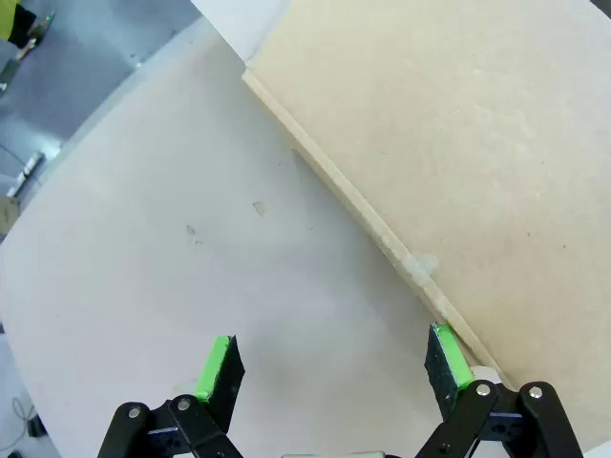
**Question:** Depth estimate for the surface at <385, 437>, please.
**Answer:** I'd say 0.220 meters.

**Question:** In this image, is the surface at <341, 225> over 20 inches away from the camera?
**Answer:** No

